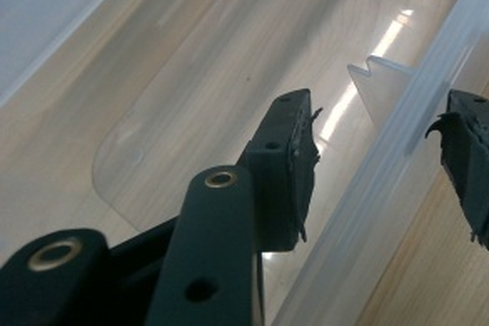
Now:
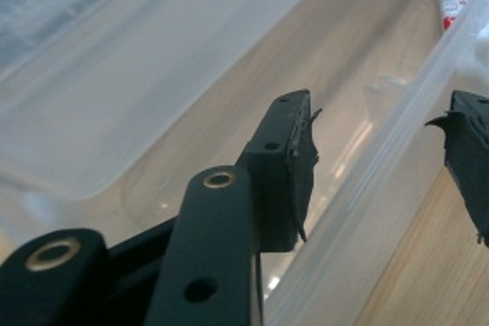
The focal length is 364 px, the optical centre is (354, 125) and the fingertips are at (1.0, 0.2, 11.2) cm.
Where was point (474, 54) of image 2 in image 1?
out of view
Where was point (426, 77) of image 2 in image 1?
[436, 58]
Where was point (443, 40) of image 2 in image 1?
out of view
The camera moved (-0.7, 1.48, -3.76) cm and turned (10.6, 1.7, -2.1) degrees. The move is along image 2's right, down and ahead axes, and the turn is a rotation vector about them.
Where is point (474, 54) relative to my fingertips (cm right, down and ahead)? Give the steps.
In image 1: out of view, so can't triangulate
Depth by eye ≈ 12.6 cm
Right of the camera = (x − centre x) × depth / focal length = (474 − 354) × 12.6 / 364 = 4.2 cm
Down from the camera = (y − centre y) × depth / focal length = (54 − 125) × 12.6 / 364 = -2.5 cm
Offset = (right, down, depth) − fingertips = (4.2, -2.5, 12.6) − (1.0, 0.2, 11.2) = (3.2, -2.7, 1.4) cm
Between the fingers? no
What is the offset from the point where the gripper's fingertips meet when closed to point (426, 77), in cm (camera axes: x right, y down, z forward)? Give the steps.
In image 1: (436, 58)
Lens distortion: small
Corrected for the turn = (436, 58) rotated by (-10.6, -1.7, 2.1) degrees = (425, 129)
Disparity in y = 129 − 77 = 52 px
Pixels from centre = 129 − 125 = 4 px
Depth = (focal length × move down − pixels from centre × move ahead) / disparity = (364 × 1.48 − 4 × (-3.76)) / 52 = (538.72 − (-15.04)) / 52 = 553.76 / 52 = 10.6 cm
Right of the camera = (x − centre x) × depth / focal length = (426 − 354) × 10.6 / 364 = 2.1 cm
Down from the camera = (y − centre y) × depth / focal length = (77 − 125) × 10.6 / 364 = -1.4 cm
Offset = (right, down, depth) − fingertips = (2.1, -1.4, 10.6) − (1.0, 0.2, 11.2) = (1.1, -1.6, -0.6) cm
Between the fingers? maybe
